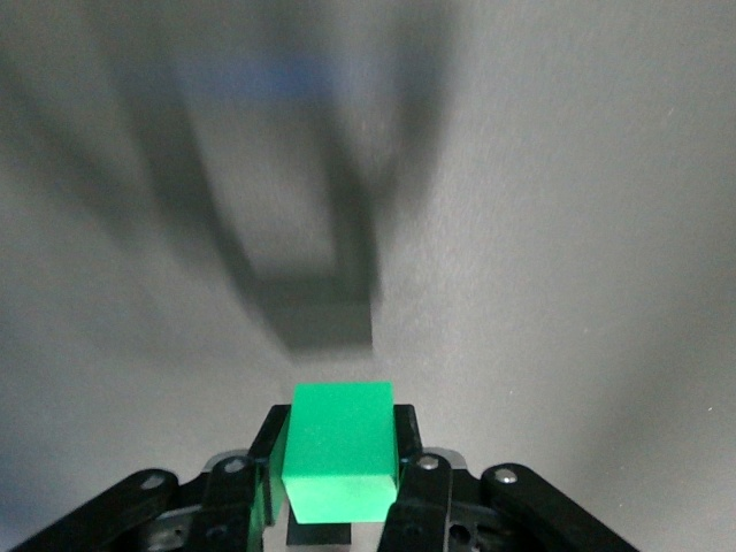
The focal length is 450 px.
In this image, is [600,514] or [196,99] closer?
[196,99]

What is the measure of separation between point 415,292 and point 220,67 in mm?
99

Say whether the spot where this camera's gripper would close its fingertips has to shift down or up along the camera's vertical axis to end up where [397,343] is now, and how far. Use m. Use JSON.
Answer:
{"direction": "up", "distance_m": 0.036}

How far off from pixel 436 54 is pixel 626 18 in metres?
0.05

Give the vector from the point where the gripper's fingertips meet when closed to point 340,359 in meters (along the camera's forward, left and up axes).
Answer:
(0.029, 0.003, 0.028)

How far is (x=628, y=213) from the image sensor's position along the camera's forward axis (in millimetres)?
153

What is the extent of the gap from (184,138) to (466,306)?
0.12 meters

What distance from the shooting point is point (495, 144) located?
13.4cm

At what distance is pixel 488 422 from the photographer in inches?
9.10

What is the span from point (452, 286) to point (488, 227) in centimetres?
2.8

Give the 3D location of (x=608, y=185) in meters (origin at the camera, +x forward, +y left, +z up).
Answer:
(0.145, -0.078, 0.031)

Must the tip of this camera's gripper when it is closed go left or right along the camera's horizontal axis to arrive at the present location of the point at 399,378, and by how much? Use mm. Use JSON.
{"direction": "right", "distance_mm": 23}

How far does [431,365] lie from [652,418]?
136mm

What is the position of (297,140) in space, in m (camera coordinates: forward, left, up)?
(0.130, 0.022, 0.041)

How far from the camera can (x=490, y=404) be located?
8.68 inches

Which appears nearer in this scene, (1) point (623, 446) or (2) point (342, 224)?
(2) point (342, 224)

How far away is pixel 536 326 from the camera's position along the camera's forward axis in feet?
0.61

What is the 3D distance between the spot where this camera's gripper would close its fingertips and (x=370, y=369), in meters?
0.04

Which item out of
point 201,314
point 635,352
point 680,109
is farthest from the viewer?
point 635,352

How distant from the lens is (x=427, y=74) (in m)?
0.12

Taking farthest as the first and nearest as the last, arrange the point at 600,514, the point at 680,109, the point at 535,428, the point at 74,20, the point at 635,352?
the point at 600,514 → the point at 535,428 → the point at 635,352 → the point at 680,109 → the point at 74,20

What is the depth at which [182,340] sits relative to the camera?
0.18m

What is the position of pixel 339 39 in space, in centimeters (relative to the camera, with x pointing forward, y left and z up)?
(11.3, 0.8, 6.2)

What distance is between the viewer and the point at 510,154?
5.37 inches

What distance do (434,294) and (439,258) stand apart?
0.70 inches

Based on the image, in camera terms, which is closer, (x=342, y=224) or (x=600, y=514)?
(x=342, y=224)

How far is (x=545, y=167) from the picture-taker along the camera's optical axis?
14.0 cm
